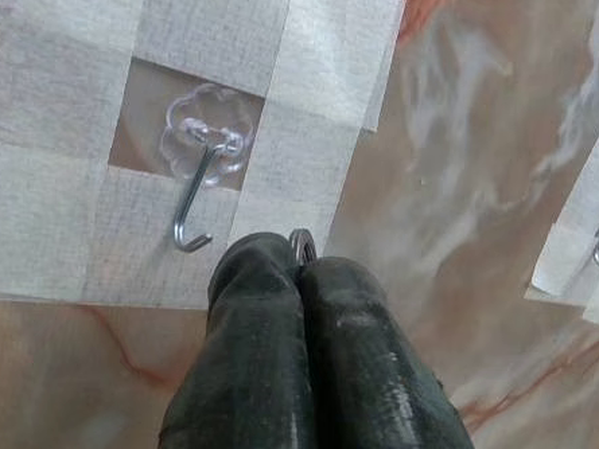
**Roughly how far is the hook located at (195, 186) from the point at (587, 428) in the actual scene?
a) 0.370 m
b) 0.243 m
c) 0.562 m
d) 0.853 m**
a) 0.370 m

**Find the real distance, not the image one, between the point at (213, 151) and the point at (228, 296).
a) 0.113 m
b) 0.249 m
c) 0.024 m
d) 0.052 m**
d) 0.052 m

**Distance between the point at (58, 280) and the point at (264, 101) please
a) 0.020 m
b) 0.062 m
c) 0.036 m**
b) 0.062 m

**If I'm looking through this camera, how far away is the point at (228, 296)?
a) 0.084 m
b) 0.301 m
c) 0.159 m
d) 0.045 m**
a) 0.084 m

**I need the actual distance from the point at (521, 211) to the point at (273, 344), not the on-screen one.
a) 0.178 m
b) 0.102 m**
a) 0.178 m

